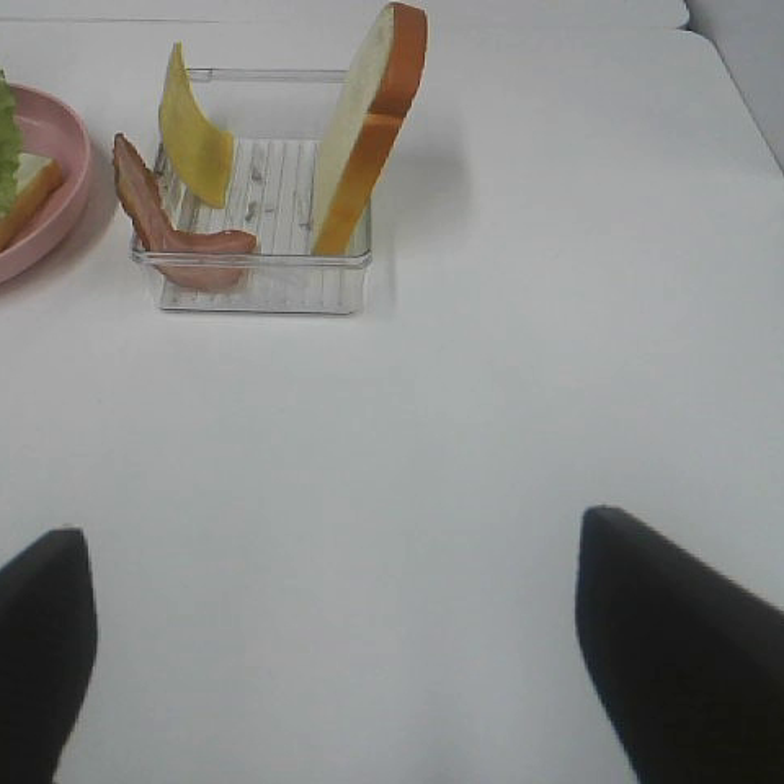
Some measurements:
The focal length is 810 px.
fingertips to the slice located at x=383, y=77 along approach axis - 343 millimetres
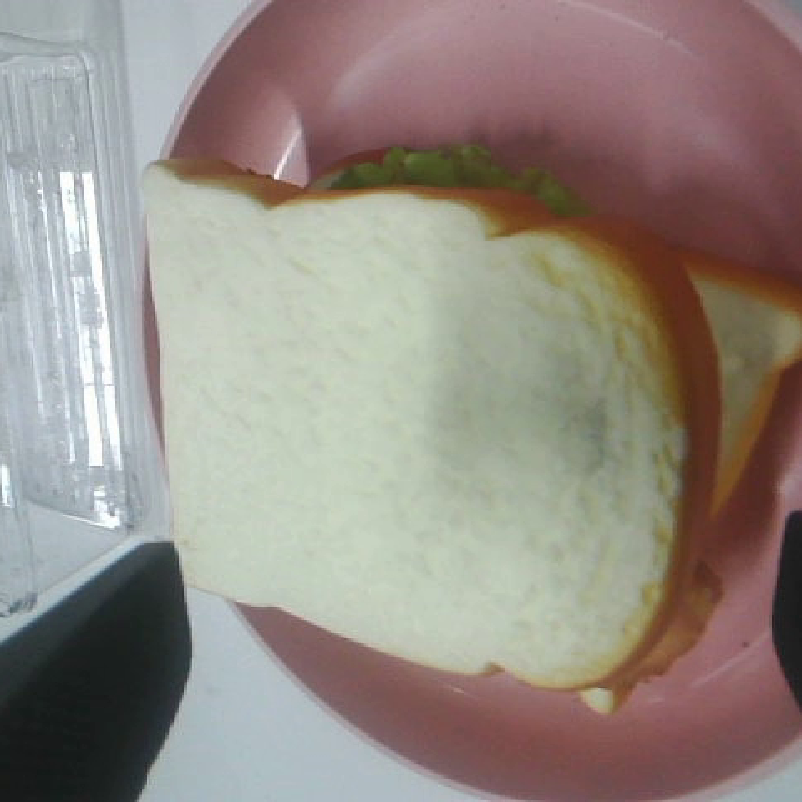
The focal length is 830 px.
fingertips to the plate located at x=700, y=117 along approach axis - 78 millimetres
